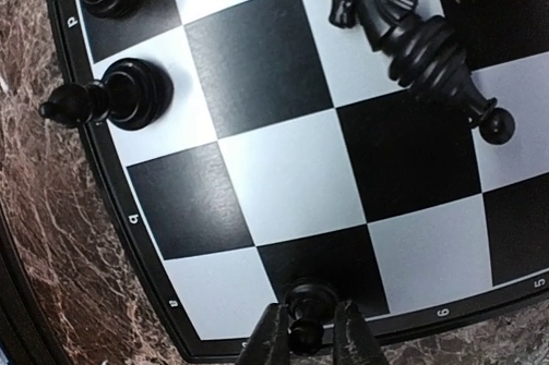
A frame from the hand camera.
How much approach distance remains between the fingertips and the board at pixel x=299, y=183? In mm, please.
About 18 millimeters
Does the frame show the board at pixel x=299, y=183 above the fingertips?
Yes
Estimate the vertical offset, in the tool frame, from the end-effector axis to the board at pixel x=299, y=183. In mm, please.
Up by 34 millimeters
